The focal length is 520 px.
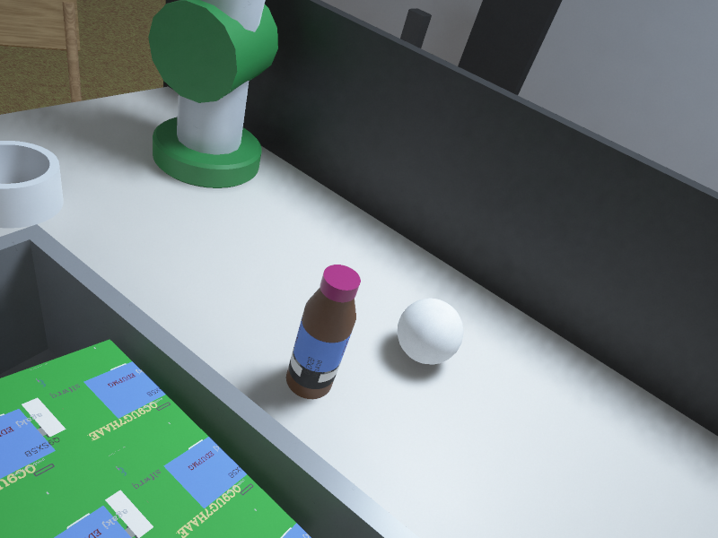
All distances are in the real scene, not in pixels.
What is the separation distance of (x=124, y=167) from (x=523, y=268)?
51.6 centimetres

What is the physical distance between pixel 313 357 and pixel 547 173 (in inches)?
12.89

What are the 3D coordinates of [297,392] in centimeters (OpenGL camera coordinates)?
(-5.5, -11.1, -46.5)

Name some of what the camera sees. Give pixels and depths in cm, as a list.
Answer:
- ball [430,331]: 49.5 cm
- bottle [324,333]: 41.3 cm

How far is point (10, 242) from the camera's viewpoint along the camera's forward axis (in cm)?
35.5

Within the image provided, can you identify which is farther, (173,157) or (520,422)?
(173,157)

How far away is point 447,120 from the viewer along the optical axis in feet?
1.986

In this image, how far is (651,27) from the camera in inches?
91.58

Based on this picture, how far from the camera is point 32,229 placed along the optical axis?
37.1cm

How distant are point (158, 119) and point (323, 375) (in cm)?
53.0

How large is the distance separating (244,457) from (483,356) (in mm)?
325

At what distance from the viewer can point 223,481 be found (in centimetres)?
27.0

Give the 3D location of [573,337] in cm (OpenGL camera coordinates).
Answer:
(25.8, -8.2, -62.2)

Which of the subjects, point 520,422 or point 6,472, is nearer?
point 6,472

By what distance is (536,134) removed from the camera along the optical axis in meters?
0.553

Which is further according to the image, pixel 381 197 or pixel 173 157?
pixel 381 197

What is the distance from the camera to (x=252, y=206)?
26.38 inches

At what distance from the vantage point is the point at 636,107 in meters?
2.428
